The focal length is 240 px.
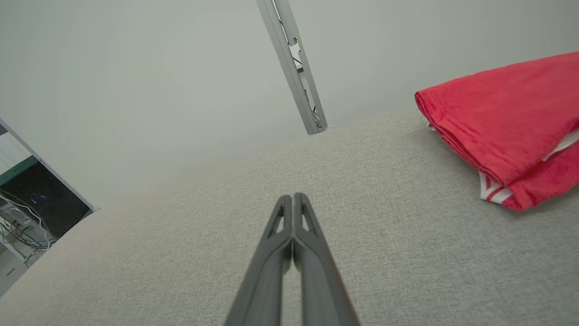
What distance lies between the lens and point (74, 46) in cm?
58.5

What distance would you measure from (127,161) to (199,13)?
557 millimetres

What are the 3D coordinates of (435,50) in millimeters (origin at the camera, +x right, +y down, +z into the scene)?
(353, -271, 566)

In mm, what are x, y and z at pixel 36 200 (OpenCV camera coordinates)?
(-1208, 178, 1088)

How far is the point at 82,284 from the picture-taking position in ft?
1.06

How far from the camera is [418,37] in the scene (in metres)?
0.55

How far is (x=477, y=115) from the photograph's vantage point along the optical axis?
0.742 feet

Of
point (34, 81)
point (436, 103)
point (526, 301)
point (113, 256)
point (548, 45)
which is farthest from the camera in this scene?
point (34, 81)

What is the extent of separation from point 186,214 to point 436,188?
1.089 ft

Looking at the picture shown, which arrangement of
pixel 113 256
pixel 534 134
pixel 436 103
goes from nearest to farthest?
pixel 534 134, pixel 436 103, pixel 113 256

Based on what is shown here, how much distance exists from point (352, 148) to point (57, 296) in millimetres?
476

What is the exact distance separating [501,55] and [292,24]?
508mm

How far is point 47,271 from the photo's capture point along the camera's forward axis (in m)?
0.43

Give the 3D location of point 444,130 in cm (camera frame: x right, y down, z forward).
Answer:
(15.4, -3.3, 23.5)

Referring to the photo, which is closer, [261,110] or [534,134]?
[534,134]

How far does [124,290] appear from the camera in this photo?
274 mm

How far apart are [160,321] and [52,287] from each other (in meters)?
0.30

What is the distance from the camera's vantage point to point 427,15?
1.725ft

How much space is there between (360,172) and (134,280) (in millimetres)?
299

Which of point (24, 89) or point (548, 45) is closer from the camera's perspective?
point (548, 45)

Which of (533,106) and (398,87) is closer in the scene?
(533,106)

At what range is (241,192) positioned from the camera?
1.136ft

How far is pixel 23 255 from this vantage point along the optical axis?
3.676 ft
